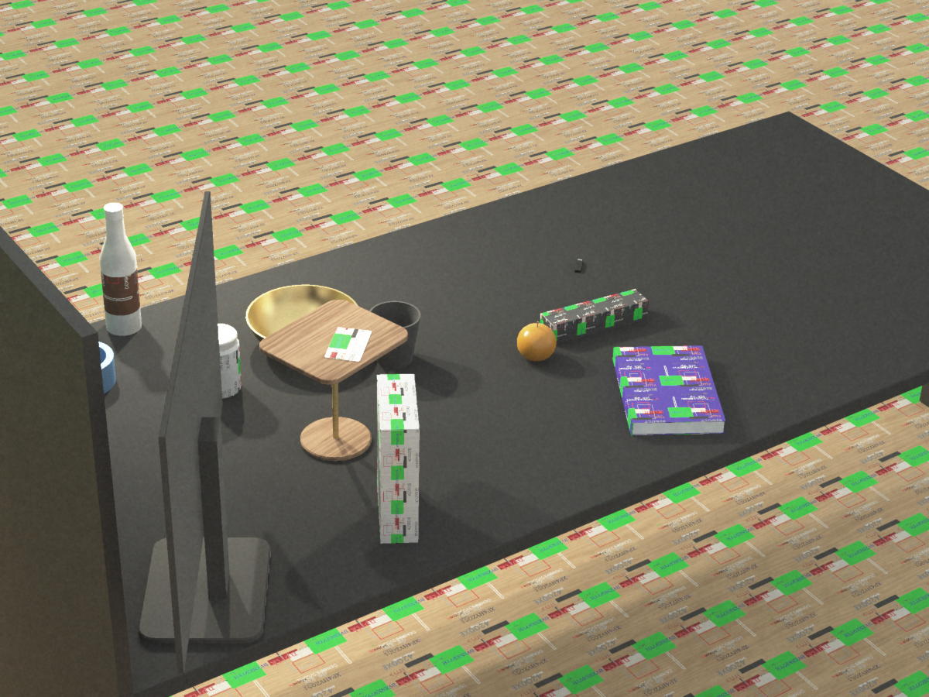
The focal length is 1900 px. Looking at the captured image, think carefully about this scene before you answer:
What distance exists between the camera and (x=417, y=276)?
340.0cm

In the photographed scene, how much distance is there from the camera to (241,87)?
591.1cm

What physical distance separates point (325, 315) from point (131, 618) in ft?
1.89

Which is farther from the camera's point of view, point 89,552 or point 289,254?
point 289,254

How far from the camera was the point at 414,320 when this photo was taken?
3155 millimetres

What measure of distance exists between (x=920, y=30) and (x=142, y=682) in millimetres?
4601

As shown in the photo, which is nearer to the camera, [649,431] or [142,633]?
[142,633]

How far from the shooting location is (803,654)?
12.433 ft

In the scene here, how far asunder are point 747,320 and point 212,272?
1048 mm

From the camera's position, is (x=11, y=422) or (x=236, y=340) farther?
(x=236, y=340)

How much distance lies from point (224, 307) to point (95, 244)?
1.88 meters

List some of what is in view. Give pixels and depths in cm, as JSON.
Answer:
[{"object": "bottle", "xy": [119, 276], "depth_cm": 315.3}, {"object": "box", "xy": [398, 458], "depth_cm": 268.5}]

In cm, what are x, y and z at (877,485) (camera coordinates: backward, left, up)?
(-426.2, -92.6, -30.8)

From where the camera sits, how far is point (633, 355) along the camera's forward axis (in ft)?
10.35

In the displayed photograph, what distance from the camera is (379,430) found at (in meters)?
2.69

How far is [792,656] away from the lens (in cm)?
378.5

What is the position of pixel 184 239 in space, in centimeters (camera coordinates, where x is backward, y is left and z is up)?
(-511.3, 75.2, 29.2)

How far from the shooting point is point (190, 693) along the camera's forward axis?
3659 mm
